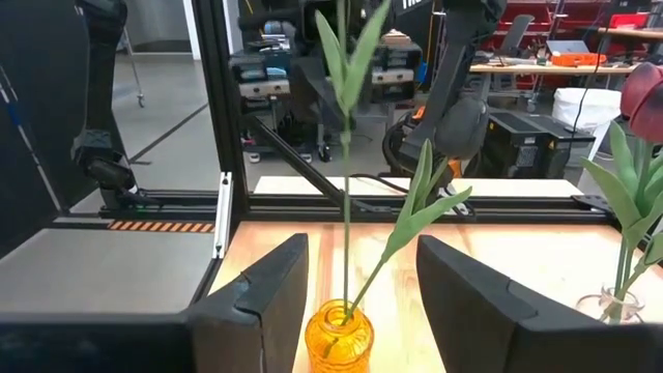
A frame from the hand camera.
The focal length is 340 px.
1. Would rotating the camera to the right push the dark maroon tulip seen at (645, 76) further from the centre of view?
no
2. From the camera's view, which way should the yellow vase seen at (339, 343) not be slid if it is meant to get closer to the dark maroon tulip seen at (645, 76) sideways: right or left?
left
